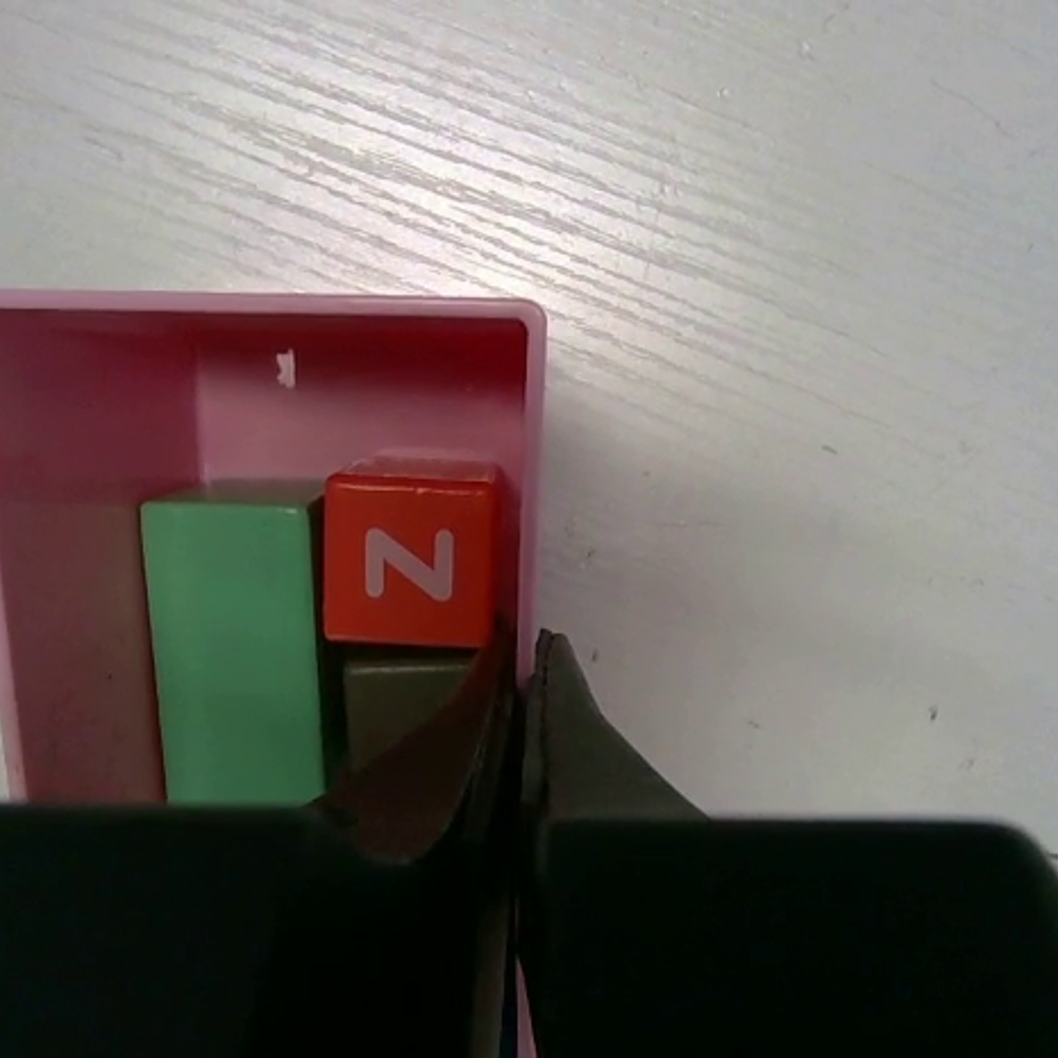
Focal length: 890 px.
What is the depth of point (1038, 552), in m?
0.201
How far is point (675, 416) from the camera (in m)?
0.188
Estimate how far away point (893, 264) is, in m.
0.185
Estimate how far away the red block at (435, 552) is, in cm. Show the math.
Physical size ~ 2.9 cm
Edges: (325, 552), (496, 552)
Size in pixels = 496 - 325 = 171 px
Depth = focal length * physical size / size in pixels = 890 * 2.9 / 171 = 15.1 cm
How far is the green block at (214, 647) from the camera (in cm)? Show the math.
Physical size ~ 2.9 cm
Edges: (155, 653), (320, 638)
Size in pixels = sqrt((320 - 155)**2 + (653 - 638)**2) = 166 px
Depth = focal length * physical size / size in pixels = 890 * 2.9 / 166 = 15.5 cm
